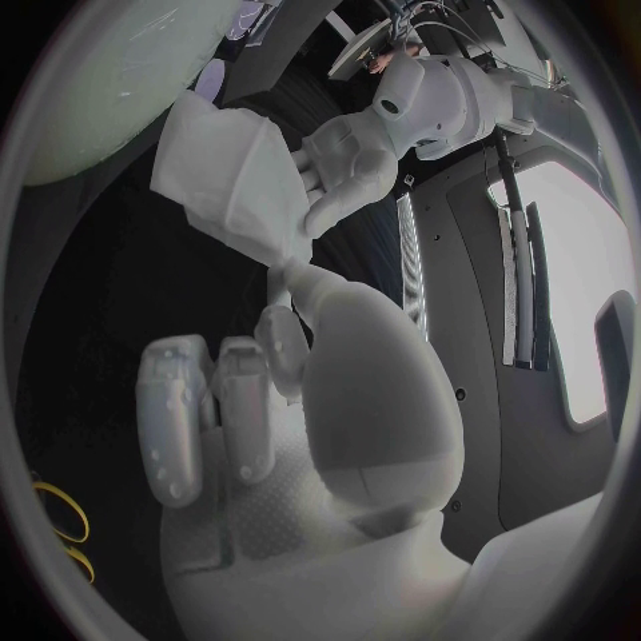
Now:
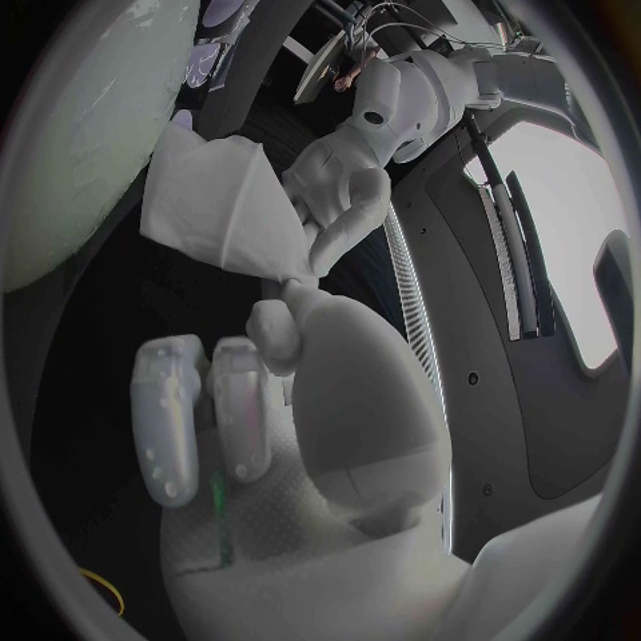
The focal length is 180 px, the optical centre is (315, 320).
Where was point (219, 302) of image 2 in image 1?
[225, 256]
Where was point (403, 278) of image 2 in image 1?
[410, 279]
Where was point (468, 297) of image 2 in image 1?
[469, 314]
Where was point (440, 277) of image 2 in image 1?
[445, 287]
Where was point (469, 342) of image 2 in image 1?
[463, 358]
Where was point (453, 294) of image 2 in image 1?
[455, 307]
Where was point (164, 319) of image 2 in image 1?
[169, 262]
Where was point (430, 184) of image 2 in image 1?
[452, 194]
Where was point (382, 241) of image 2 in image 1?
[395, 236]
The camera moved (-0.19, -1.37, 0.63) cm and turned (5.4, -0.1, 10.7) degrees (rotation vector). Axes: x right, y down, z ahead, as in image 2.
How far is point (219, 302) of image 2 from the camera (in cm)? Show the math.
In image 1: (225, 256)
Lens distortion: too large to triangulate
Estimated depth ≈ 54.9 cm
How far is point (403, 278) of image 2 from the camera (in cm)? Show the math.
In image 1: (410, 279)
Lens distortion: too large to triangulate
Estimated depth ≈ 177.1 cm
